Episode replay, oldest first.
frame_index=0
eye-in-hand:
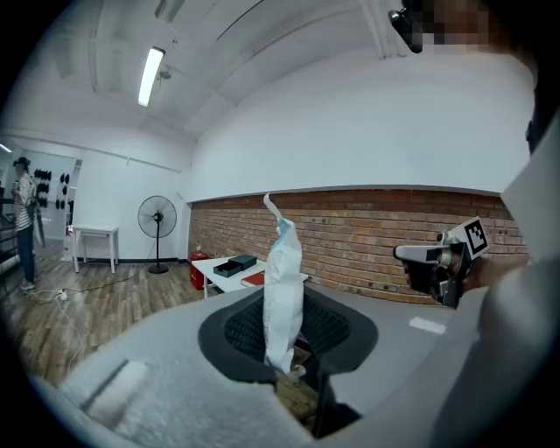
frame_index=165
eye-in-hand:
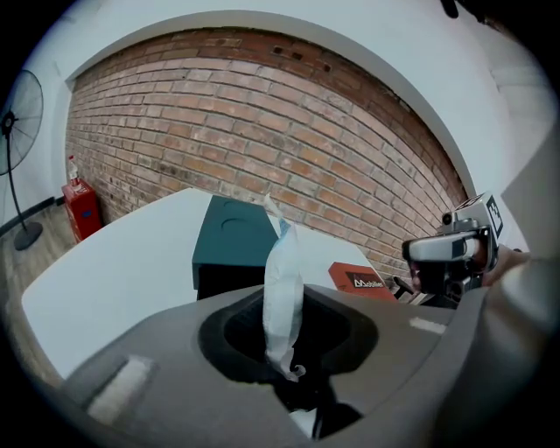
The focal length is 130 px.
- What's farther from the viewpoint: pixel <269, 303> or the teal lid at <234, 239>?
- The teal lid at <234, 239> is more distant.
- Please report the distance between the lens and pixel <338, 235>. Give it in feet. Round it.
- It's roughly 2 ft from the lens.
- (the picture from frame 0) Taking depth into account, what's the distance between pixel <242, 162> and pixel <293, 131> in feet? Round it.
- I get 2 ft.
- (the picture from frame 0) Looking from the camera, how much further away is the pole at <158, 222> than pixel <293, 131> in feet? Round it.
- Just about 3 ft.
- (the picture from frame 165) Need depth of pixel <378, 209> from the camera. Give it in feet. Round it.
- I'd estimate 2 ft.
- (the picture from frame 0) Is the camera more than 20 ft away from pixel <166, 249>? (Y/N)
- N
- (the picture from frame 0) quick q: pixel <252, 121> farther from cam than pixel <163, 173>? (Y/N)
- N
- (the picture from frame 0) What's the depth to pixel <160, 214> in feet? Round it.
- About 7 ft from the camera.
